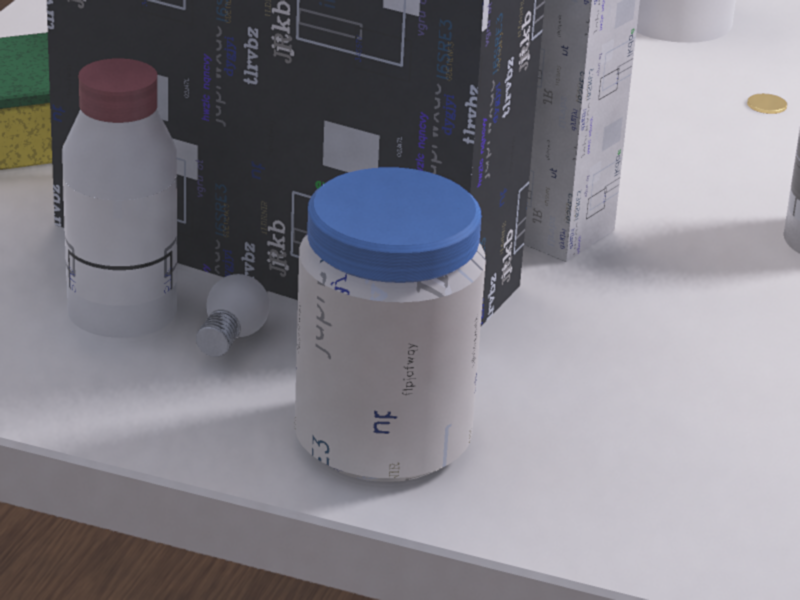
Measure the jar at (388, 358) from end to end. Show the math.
Physical size ≈ 11.3 cm
Edges: (385, 481), (394, 168)
Apparent size = √((394 − 385)² + (481 − 168)²) = 313 px
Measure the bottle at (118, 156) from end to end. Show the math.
Physical size ≈ 11.1 cm
Edges: (116, 59), (124, 337)
Apparent size = √((124 − 116)² + (337 − 59)²) = 278 px
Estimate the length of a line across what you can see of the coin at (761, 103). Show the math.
Physical size ≈ 2.0 cm
Edges: (747, 103), (786, 103)
Apparent size = 786 − 747 = 39 px
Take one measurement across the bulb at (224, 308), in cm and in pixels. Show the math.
Physical size ≈ 2.3 cm
Edges: (211, 289), (243, 335)
Apparent size = √((243 − 211)² + (335 − 289)²) = 56 px
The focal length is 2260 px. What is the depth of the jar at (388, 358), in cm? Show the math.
Depth = focal length × physical size / apparent size = 2260 × 11.3 / 313 = 81.6 cm
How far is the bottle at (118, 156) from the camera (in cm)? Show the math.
Depth = focal length × physical size / apparent size = 2260 × 11.1 / 278 = 90.2 cm
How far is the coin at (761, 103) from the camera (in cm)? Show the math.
Depth = focal length × physical size / apparent size = 2260 × 2.0 / 39 = 115.9 cm
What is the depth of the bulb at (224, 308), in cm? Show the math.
Depth = focal length × physical size / apparent size = 2260 × 2.3 / 56 = 92.8 cm
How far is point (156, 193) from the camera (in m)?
0.874
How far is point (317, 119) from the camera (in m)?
0.885
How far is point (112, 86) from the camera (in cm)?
85.7
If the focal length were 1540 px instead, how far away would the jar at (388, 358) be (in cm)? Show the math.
Depth = focal length × physical size / apparent size = 1540 × 11.3 / 313 = 55.6 cm
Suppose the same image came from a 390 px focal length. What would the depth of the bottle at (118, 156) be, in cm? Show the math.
Depth = focal length × physical size / apparent size = 390 × 11.1 / 278 = 15.6 cm
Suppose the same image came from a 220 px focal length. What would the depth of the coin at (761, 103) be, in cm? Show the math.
Depth = focal length × physical size / apparent size = 220 × 2.0 / 39 = 11.3 cm
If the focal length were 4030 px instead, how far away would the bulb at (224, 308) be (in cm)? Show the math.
Depth = focal length × physical size / apparent size = 4030 × 2.3 / 56 = 165.5 cm
